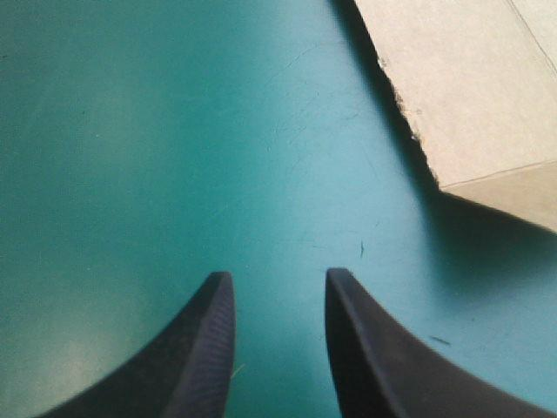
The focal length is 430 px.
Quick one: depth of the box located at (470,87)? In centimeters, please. 23.3 cm.
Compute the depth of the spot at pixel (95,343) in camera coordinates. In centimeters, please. 19.1 cm.
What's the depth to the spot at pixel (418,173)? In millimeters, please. 221 mm.
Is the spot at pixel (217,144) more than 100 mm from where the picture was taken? Yes.
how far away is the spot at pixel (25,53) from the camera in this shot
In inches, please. 9.8 in.
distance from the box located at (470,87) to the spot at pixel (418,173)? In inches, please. 2.3 in.
